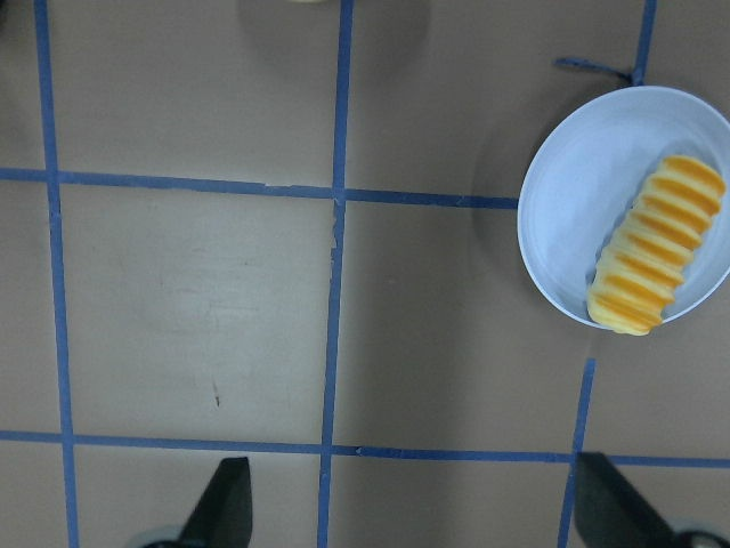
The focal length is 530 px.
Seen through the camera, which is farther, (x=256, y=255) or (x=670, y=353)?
(x=670, y=353)

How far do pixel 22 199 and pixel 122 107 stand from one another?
0.385 ft

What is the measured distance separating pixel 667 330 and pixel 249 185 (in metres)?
0.403

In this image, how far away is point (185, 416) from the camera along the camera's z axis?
492 mm

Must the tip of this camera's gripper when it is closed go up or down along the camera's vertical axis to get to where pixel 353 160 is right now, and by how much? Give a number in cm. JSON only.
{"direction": "up", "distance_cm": 15.5}

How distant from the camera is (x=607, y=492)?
12.4 centimetres

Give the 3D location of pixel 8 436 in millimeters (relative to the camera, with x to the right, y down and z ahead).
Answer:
(-335, 150, 491)

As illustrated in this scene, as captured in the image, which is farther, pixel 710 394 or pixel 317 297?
pixel 710 394

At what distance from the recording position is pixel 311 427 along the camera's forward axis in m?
0.499

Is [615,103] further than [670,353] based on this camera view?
No

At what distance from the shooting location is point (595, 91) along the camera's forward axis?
1.456 feet

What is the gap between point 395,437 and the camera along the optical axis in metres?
0.503

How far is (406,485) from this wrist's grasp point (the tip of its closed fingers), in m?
0.384

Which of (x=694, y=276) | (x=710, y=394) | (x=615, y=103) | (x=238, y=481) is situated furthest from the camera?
(x=710, y=394)

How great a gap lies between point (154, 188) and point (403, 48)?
23.8 cm

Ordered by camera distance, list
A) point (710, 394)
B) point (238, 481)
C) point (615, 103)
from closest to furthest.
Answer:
point (238, 481) → point (615, 103) → point (710, 394)

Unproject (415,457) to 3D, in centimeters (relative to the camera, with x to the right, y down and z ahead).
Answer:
(4.6, 17.4, 50.8)

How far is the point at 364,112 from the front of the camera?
0.440m

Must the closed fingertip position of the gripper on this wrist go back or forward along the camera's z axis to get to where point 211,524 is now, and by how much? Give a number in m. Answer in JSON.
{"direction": "back", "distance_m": 0.048}

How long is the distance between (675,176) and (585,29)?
141mm

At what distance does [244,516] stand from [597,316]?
1.254 ft

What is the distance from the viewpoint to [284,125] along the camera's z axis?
1.444 ft

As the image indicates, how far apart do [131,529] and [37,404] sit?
151mm

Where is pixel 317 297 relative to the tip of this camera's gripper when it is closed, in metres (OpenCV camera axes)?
(-0.057, -0.038, 0.312)

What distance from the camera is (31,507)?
50.7cm

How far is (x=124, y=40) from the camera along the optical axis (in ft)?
1.384

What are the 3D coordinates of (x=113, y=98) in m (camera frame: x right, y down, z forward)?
(-0.208, -0.145, 0.431)
